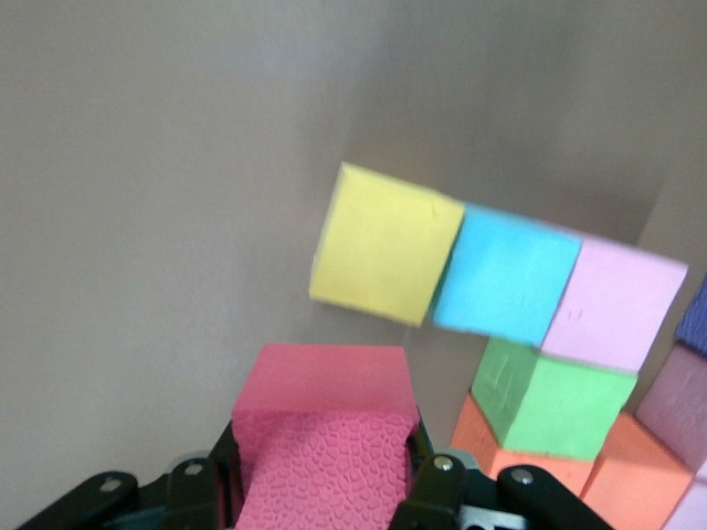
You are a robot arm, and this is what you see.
(1) Where along the depth axis is the red block located at column 323, row 436, counting from the camera in cm? A rough figure will do. Format: JSON
Solution: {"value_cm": 13}
(2) Ranking the spot at column 152, row 420 and the light blue block located at column 505, row 275 by distance from the camera, which comes out farther? Format: JSON
Solution: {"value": "spot at column 152, row 420"}
(3) What distance is the yellow block located at column 386, row 244 from the camera at in cm? A rough figure will do. Format: JSON
Solution: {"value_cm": 20}
(4) Let me know whether the spot at column 588, row 182 is farther from the camera than 20cm. Format: JSON
Solution: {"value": true}
(5) Guess how far the spot at column 16, row 282 is from the lens. I need it in cm. A rough figure will do. Format: JSON
Solution: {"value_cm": 26}
(6) Quick one: the spot at column 376, row 284 nearer the lens than the spot at column 667, row 109? Format: JSON
Solution: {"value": true}
